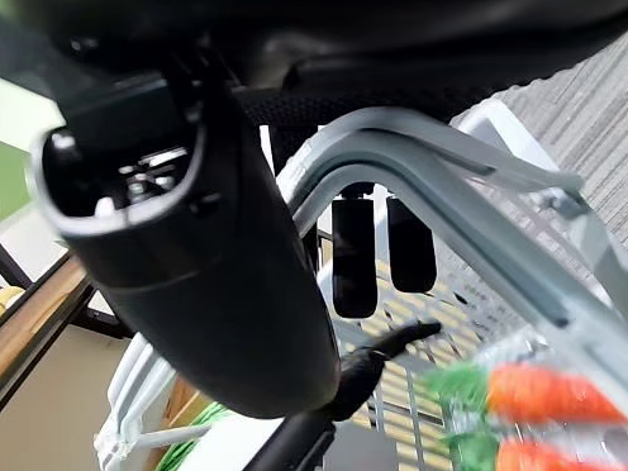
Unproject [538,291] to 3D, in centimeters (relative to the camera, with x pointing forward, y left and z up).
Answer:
(8.4, -5.0, -1.3)

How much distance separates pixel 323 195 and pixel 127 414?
0.597 feet

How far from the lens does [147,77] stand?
55 mm

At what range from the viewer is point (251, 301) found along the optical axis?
7.0 centimetres

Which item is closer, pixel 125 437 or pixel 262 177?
pixel 262 177

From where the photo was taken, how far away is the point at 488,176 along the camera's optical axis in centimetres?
10.2

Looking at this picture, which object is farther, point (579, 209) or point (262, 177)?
point (579, 209)

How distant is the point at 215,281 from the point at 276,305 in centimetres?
1.4

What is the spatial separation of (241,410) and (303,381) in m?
0.017

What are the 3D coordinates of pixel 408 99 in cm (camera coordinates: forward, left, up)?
(7.1, -1.7, 2.5)

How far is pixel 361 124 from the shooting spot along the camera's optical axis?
77mm

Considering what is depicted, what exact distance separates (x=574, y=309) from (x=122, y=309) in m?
0.093

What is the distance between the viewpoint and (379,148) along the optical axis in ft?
0.256

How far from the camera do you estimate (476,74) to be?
2.27 inches

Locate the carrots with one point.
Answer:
(551, 395)

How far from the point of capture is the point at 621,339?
0.267 feet

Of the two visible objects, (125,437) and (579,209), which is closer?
(579,209)

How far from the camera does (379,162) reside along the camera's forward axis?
0.079 meters

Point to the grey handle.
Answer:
(450, 210)
